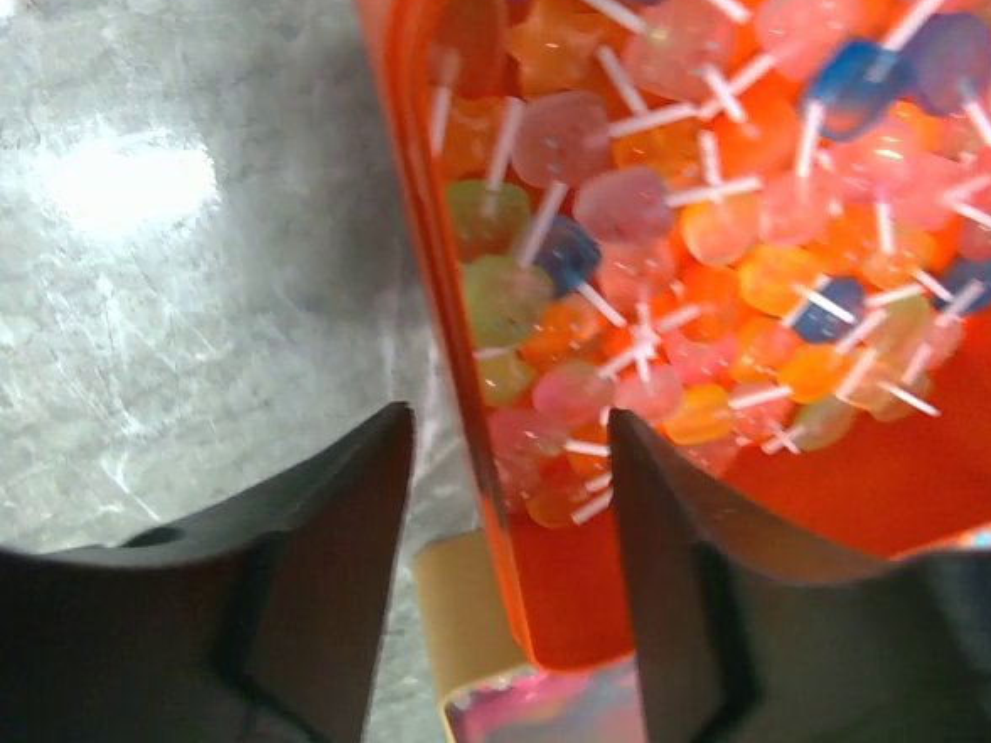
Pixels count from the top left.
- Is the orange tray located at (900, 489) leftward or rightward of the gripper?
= right
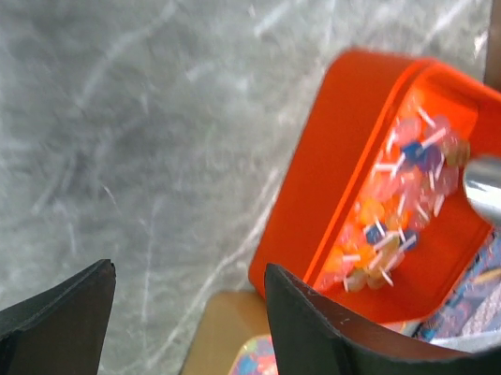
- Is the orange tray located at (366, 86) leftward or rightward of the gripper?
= right
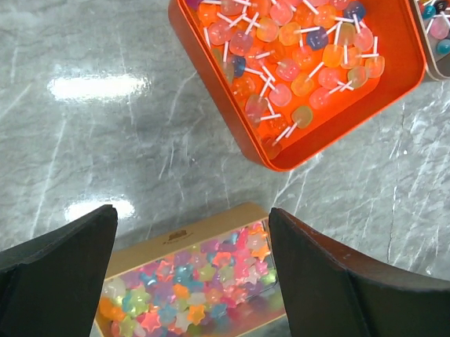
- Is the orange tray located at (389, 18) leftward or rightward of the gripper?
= right
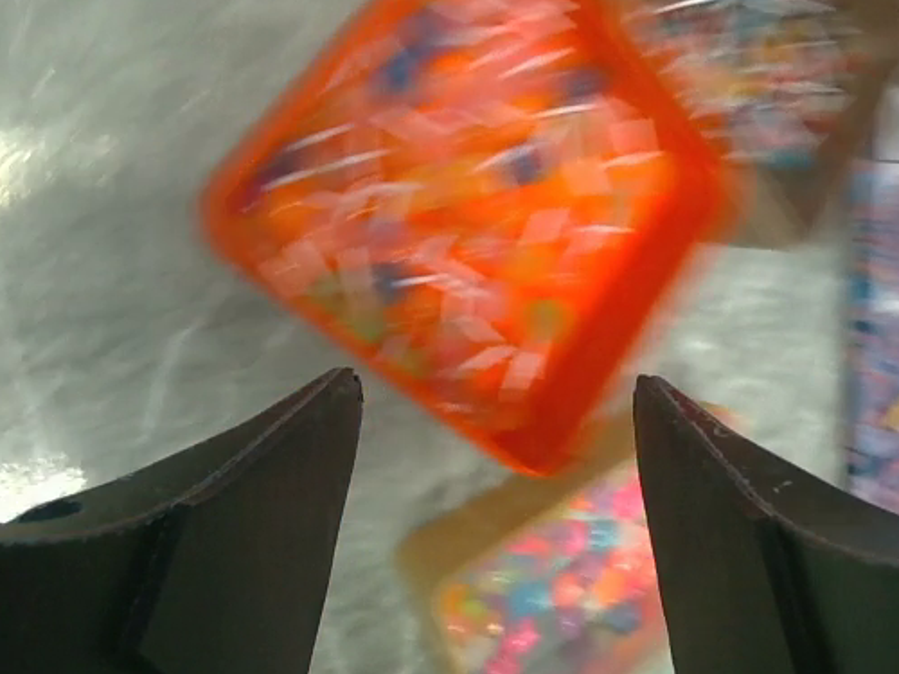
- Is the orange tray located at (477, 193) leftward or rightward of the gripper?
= left
